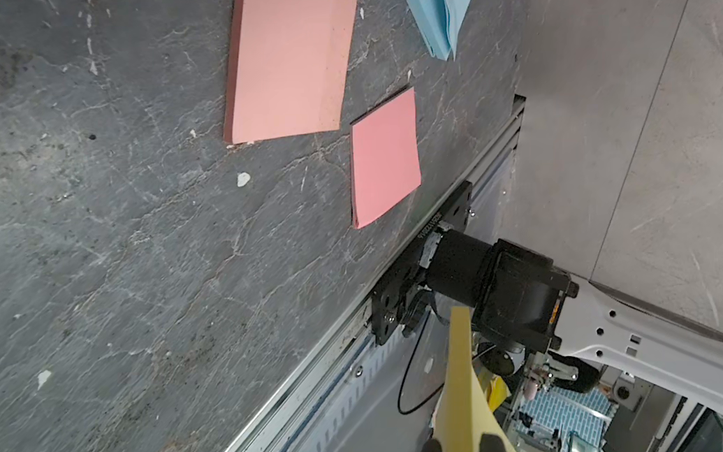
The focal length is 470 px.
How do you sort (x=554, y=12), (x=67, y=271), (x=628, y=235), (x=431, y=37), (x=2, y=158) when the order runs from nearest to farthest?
(x=2, y=158) → (x=67, y=271) → (x=431, y=37) → (x=554, y=12) → (x=628, y=235)

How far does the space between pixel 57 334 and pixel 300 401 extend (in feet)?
0.66

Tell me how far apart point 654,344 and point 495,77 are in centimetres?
31.1

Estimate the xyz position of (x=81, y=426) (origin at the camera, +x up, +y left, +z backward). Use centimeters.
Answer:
(-7.1, 10.2, -20.9)

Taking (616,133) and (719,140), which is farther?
(616,133)

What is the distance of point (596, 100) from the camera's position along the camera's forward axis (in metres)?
0.60

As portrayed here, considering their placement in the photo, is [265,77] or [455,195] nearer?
[265,77]

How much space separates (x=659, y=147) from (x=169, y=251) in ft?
2.02

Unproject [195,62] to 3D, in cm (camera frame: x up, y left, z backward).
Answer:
(5.8, 5.9, -19.1)

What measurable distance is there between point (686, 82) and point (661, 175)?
0.13m

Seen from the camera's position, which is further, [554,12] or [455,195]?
[554,12]

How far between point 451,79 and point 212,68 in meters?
0.25

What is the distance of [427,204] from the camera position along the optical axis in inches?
17.78

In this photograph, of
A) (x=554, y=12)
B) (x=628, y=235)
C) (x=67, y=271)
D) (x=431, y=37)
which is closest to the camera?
(x=67, y=271)

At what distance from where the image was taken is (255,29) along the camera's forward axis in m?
0.20

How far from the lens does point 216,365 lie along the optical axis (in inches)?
10.39

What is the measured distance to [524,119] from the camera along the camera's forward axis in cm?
67.7

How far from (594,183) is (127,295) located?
0.64 m

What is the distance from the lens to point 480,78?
1.537 feet

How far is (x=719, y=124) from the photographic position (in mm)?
515

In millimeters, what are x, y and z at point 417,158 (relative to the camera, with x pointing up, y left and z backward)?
(50, -47, -368)

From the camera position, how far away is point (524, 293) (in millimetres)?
392

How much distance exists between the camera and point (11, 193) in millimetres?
158
